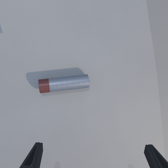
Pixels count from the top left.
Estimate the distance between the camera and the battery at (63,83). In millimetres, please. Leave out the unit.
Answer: 262
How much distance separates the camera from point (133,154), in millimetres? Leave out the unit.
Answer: 319
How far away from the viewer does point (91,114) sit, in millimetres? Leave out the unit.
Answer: 296
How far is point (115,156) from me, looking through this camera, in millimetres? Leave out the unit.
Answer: 314
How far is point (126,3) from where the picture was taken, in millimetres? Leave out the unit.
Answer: 278
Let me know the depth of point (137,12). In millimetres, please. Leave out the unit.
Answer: 283
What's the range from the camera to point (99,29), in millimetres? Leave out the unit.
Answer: 277
